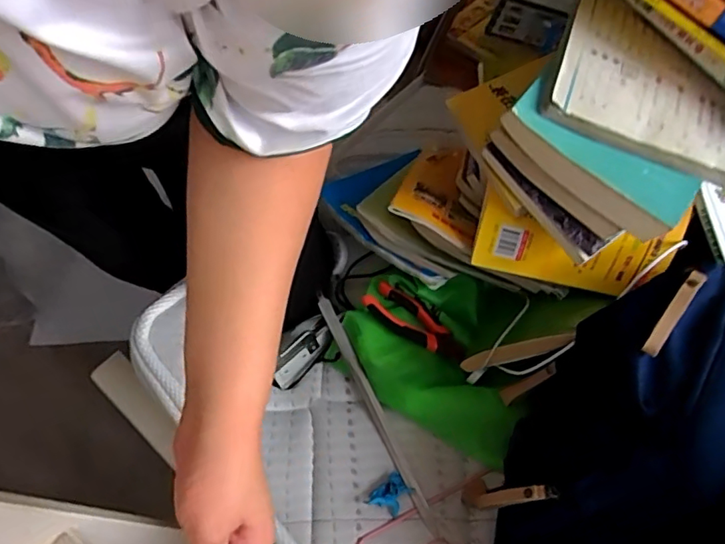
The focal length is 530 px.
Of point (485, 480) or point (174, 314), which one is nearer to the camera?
point (485, 480)

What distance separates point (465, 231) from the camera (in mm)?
579

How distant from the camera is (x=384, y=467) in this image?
1.850ft

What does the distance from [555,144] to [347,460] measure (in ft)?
1.277

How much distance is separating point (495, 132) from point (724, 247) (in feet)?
0.927

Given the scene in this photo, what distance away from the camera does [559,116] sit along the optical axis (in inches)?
17.48

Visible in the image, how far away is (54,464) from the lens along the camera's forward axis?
3.455 ft

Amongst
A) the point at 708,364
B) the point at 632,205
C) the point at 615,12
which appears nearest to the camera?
the point at 708,364

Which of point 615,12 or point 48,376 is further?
point 48,376

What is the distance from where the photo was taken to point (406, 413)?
1.896 feet

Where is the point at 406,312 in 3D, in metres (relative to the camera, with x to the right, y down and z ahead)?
(0.057, 0.052, 0.651)

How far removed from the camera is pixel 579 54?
17.93 inches

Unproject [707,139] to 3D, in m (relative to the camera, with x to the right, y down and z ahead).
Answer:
(0.299, -0.113, 0.440)

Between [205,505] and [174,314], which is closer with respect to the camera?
[205,505]

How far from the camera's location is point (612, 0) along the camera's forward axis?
19.10 inches

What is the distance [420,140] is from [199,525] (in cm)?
61.5

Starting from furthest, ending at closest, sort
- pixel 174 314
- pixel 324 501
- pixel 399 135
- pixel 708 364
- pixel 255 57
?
pixel 399 135, pixel 174 314, pixel 324 501, pixel 708 364, pixel 255 57

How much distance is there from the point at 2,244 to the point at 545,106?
1234mm

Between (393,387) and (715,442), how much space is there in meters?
0.326

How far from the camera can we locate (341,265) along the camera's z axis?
2.358 feet

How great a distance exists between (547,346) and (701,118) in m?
0.243

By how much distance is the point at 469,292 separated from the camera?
0.635 metres

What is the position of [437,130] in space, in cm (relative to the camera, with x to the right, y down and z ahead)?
(11.8, -21.2, 81.1)
